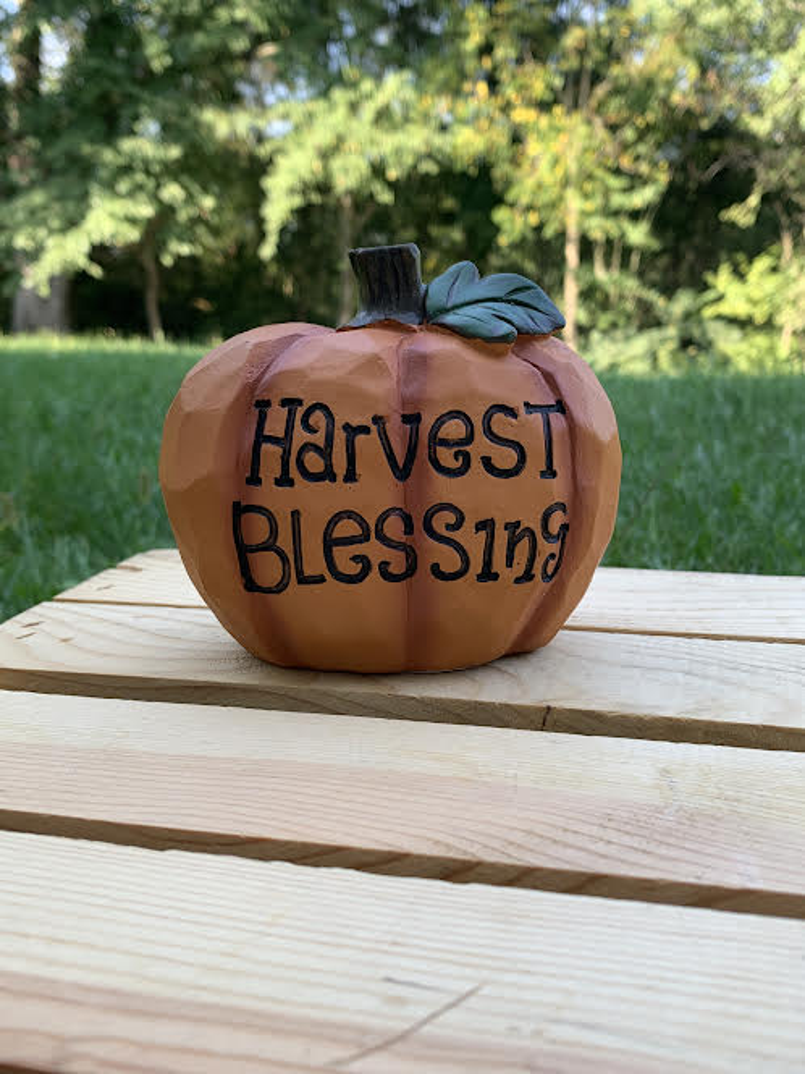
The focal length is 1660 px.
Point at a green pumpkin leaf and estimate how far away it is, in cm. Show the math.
Pixel: (490, 304)
Edge pixels: (425, 295), (563, 317)
Span in pixels = sqrt((563 - 425)**2 + (317 - 295)**2) = 140 px
Actual span ~ 3.8 cm
Depth = focal length * actual span / span in pixels = 1660 * 3.8 / 140 = 45.1 cm
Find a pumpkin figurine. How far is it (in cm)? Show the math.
Pixel: (396, 474)
Edge pixels: (177, 532), (613, 416)
Span in pixels = sqrt((613 - 177)**2 + (532 - 416)**2) = 451 px
Actual span ~ 12.1 cm
Depth = focal length * actual span / span in pixels = 1660 * 12.1 / 451 = 44.5 cm
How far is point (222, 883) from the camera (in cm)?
34.6
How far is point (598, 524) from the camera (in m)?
0.46
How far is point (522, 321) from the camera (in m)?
0.45
